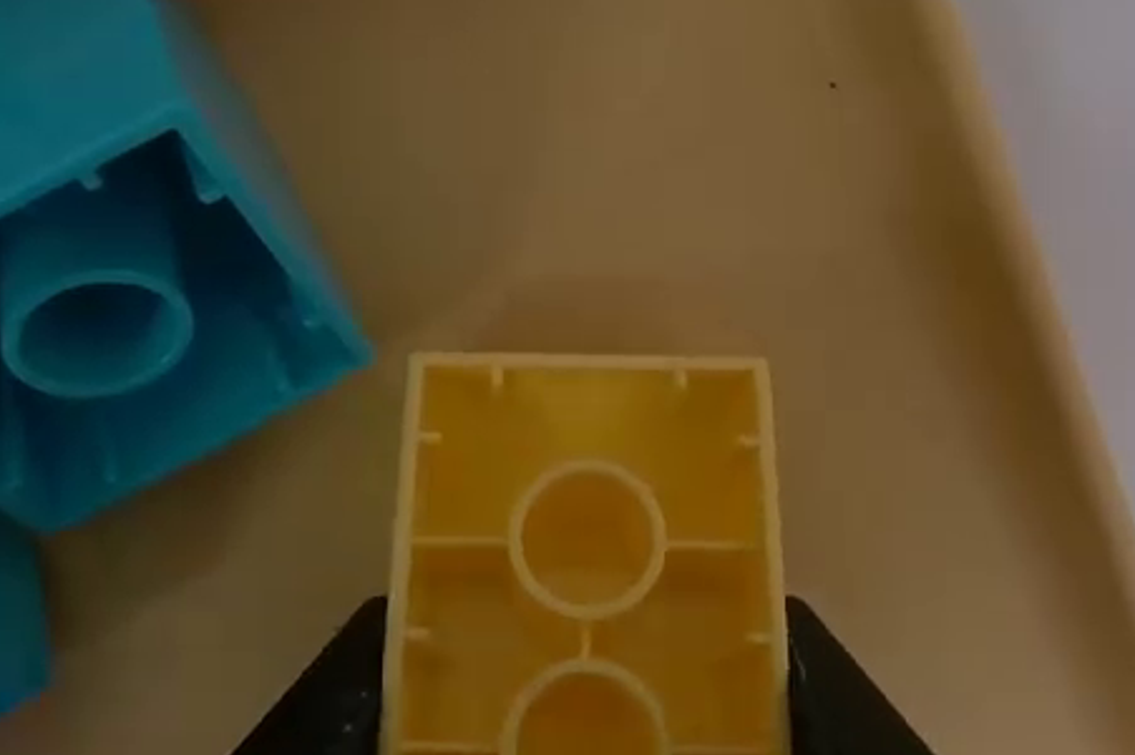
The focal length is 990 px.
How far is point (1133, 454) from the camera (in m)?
0.111
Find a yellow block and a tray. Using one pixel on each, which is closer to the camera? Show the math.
Yellow block: pixel (585, 622), depth: about 8.0 cm
Tray: pixel (997, 217), depth: about 10.1 cm
Compare the depths: 8.0 < 10.1
Answer: yellow block
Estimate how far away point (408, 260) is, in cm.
9.7
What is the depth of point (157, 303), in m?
0.078
